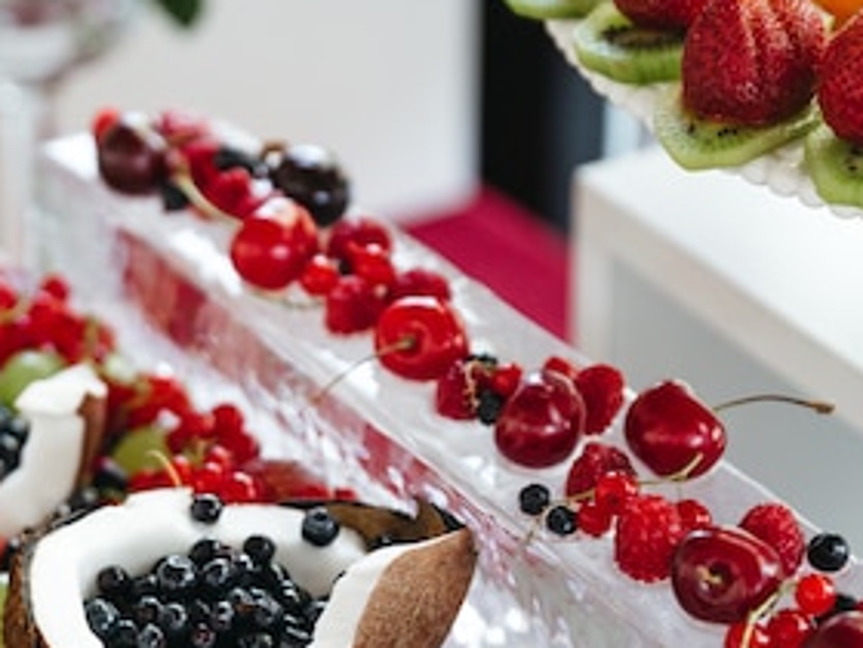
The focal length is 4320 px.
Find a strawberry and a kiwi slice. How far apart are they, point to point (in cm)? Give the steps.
Strawberry: pixel (753, 50), depth ≈ 109.3 cm
Kiwi slice: pixel (719, 137), depth ≈ 110.6 cm
Gap in the image plane ≈ 2.1 cm
Depth gap = 110.6 - 109.3 = 1.3 cm
Straight-line distance = sqrt(gap in the image plane^2 + depth gap^2) = sqrt(2.1^2 + 1.3^2) = 2.5 cm
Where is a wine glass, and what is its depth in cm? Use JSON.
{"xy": [23, 60], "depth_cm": 166.9}
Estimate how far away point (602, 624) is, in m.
1.076
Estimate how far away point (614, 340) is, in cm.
135.2
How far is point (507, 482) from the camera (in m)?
1.110
